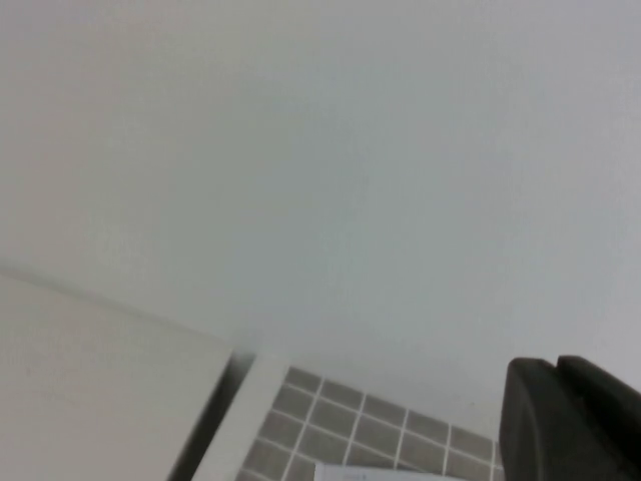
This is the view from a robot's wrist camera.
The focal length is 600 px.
camera depth of the white ledge @ (91,372): 63.4 centimetres
depth difference (the spot at pixel (306,308) farther than the spot at pixel (220,90)): 11.1 centimetres
the spot at pixel (565,87) distance from viewpoint: 43.6 centimetres
range to the spot at pixel (65,180): 61.3 centimetres
range to the spot at pixel (212,348): 70.3 centimetres
the spot at pixel (334,343) depth from viewpoint: 63.8 centimetres
the spot at pixel (78,369) range from camera: 63.4 centimetres
